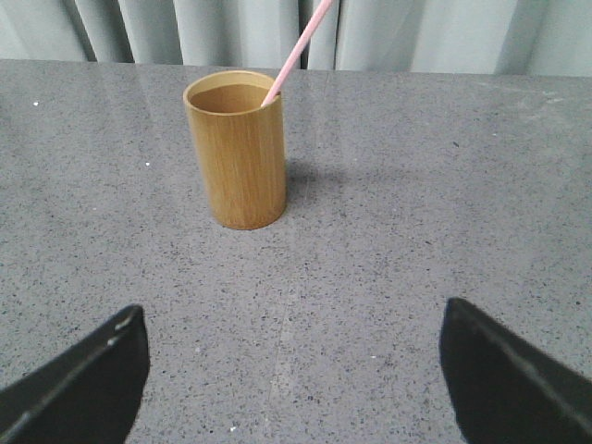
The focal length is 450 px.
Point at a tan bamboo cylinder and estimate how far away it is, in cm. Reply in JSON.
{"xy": [238, 149], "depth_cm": 37.5}
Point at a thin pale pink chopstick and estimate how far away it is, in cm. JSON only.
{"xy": [296, 51], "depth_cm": 35.2}
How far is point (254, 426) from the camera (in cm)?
30.3
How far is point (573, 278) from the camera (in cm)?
38.7
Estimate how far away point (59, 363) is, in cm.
8.4
